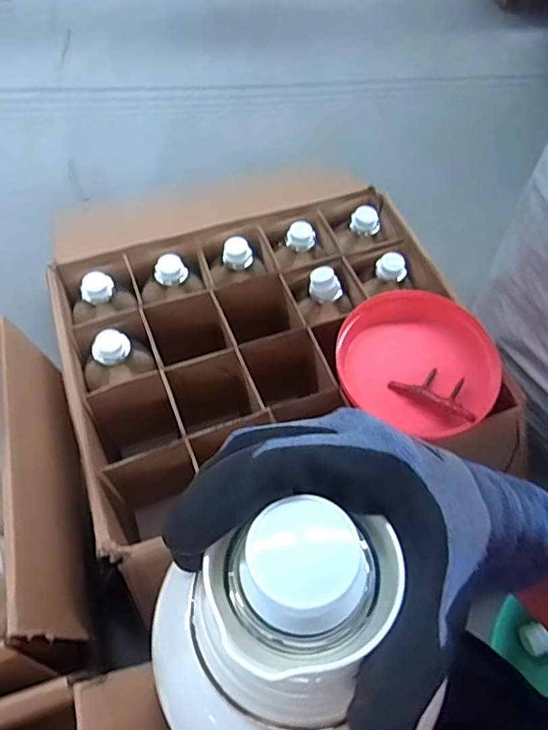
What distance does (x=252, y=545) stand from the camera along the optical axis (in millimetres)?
174

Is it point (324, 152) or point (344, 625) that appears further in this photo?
point (324, 152)

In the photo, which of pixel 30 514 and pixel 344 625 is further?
pixel 30 514

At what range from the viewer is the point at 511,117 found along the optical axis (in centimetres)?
110.8

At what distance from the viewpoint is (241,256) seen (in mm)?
887

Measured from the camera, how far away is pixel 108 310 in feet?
2.912

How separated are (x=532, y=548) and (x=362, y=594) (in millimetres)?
102

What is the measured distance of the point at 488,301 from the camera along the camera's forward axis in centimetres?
88.5

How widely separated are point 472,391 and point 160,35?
1.713 metres

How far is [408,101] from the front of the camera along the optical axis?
1427 millimetres

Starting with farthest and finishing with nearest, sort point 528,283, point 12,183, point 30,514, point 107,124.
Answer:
point 107,124 > point 12,183 > point 528,283 > point 30,514

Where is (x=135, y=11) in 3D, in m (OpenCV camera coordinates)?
(-0.484, -1.233, 1.834)

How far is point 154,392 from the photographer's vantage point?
808mm

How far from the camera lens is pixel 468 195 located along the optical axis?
3.765 ft

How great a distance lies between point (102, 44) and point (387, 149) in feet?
3.490

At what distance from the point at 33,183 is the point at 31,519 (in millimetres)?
956

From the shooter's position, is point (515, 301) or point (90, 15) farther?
point (90, 15)

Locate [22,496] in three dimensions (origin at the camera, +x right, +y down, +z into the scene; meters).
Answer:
(-0.304, 0.159, 0.636)

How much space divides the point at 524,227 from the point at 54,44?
166.2 cm

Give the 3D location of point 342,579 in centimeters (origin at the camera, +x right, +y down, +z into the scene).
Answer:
(2.2, 6.9, 16.8)

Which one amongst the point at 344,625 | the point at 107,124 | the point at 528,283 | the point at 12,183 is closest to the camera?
the point at 344,625

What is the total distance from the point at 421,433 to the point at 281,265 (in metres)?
0.372

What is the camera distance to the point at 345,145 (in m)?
1.443
